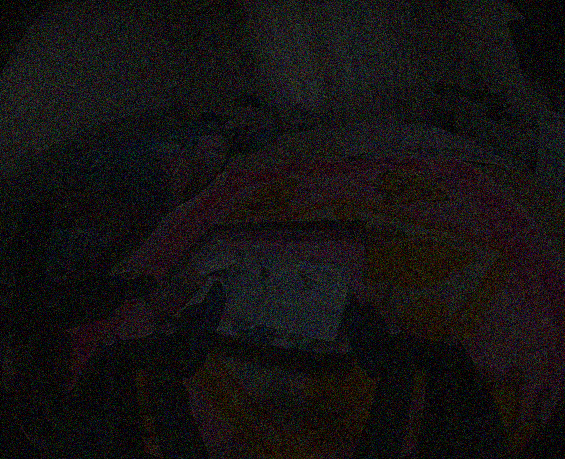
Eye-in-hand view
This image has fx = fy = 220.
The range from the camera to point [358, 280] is 0.276 m.
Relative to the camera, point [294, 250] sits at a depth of 0.366 m.
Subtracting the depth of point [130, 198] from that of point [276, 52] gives 1.503 m.
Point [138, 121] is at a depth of 1.335 m.
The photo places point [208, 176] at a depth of 0.858 m.
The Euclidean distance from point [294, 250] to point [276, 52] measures 2.764 m.
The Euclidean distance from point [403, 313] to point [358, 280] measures 0.080 m.
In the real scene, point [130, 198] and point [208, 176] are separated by 0.414 m, point to point.
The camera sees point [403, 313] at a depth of 0.214 m.
